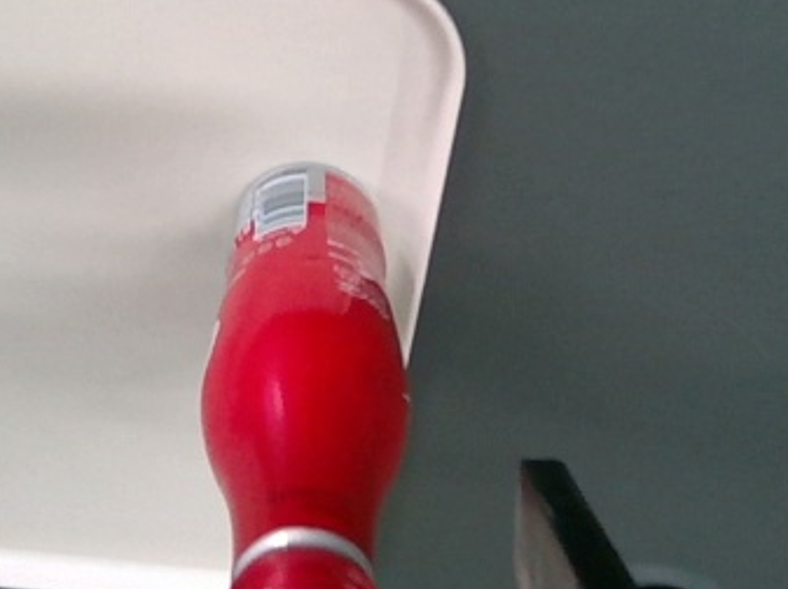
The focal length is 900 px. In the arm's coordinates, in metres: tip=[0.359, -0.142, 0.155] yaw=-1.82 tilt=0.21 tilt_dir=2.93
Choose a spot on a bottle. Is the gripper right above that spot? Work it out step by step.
Bottle: at (305, 377)
Going straight down, the gripper lands at: (253, 318)
Error right in the image ≈ 0.011 m
Error up in the image ≈ -0.004 m
Image right, in the arm's axes = (cos(yaw), sin(yaw)) = (cos(-1.82), sin(-1.82)) = (-0.247, -0.969)
Image up, in the arm's axes = (-sin(yaw), cos(yaw)) = (0.969, -0.247)
Move = error right × image right + error up × image up = 0.011 × (-0.247, -0.969) + (-0.004) × (0.969, -0.247) = (-0.007, -0.010) m
Target = tip + move = (0.359, -0.142) + (-0.007, -0.010) = (0.352, -0.152) m
Distance to move = √((-0.007)² + (-0.010)²) = 0.012 m
Lined up (within 0.02 m)? 0.012 < 0.02, so yes
